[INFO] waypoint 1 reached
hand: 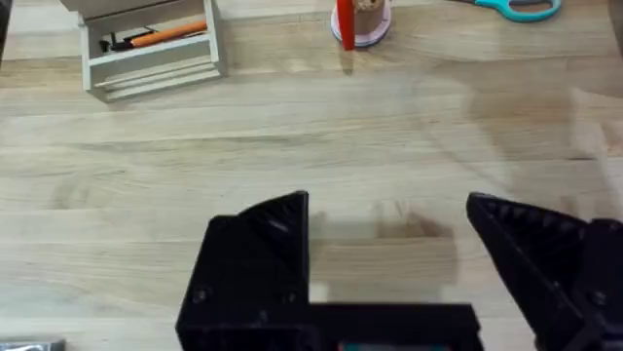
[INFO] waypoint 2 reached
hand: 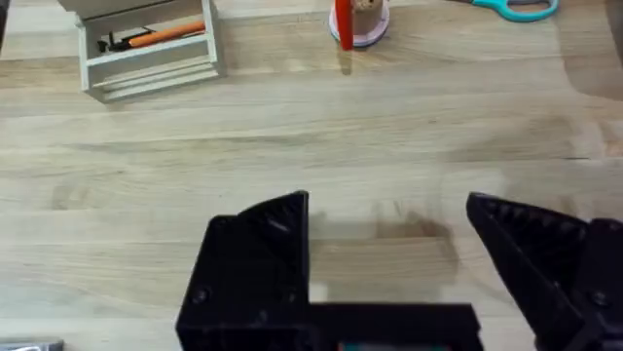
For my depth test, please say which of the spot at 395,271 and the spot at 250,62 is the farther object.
The spot at 250,62 lies farther out.
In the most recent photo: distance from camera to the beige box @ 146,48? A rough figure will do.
About 48 cm.
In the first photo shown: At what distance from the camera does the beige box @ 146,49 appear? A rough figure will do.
Approximately 48 cm.
